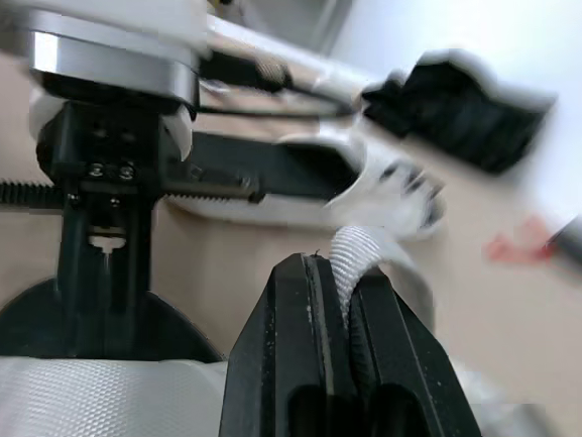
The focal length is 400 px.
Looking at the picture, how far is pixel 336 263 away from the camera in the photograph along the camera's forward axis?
0.250 feet

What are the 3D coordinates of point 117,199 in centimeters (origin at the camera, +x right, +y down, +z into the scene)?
(-6.3, -0.7, 14.2)

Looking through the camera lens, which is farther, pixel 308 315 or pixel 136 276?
pixel 136 276

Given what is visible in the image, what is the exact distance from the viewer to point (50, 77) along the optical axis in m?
0.111

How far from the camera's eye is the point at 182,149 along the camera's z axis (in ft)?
0.564

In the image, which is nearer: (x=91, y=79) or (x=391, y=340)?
(x=391, y=340)

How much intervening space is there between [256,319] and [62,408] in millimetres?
77

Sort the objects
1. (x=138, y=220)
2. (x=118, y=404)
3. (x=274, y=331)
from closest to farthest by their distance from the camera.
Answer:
1. (x=274, y=331)
2. (x=118, y=404)
3. (x=138, y=220)

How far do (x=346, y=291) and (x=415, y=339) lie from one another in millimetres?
14

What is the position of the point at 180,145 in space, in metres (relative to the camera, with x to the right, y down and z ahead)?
(-0.048, -0.031, 0.169)

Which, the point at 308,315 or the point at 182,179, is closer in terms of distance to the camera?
the point at 308,315

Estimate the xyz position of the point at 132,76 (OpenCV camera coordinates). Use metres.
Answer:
(-0.049, -0.044, 0.122)

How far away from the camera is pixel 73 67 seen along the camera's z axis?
0.365 ft

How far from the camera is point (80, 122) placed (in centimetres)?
12.8

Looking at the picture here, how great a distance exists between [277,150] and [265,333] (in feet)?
0.728

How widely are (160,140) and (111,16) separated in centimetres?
4.4

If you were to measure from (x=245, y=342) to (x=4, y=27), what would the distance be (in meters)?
0.116

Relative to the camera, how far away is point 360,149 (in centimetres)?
27.6

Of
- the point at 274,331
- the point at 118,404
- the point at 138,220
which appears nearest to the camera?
the point at 274,331

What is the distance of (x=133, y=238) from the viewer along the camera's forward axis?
5.77 inches

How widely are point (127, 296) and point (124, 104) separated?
0.221 feet

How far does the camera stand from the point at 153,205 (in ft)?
0.507

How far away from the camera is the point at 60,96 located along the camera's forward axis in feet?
0.404
